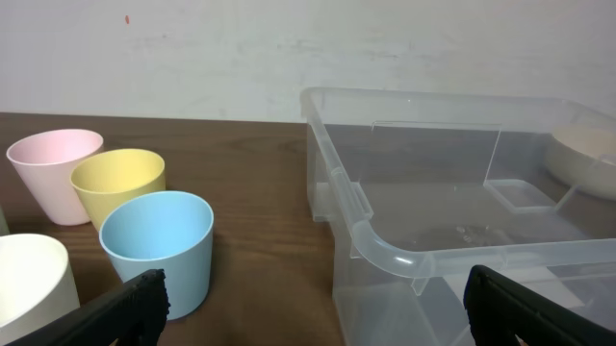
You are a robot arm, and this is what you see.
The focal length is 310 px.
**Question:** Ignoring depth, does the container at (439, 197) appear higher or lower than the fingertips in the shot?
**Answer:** higher

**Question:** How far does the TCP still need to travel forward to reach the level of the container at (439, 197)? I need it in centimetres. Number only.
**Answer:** 30.5

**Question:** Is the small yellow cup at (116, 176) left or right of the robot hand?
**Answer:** left

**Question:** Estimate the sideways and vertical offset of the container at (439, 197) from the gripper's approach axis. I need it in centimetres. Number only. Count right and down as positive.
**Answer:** +17.9, +14.8

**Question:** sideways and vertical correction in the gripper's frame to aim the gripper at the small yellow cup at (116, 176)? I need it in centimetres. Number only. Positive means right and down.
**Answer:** -19.4, +6.8

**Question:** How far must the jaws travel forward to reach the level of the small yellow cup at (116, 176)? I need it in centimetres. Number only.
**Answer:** 20.8

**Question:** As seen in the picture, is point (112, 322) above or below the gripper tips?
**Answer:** below

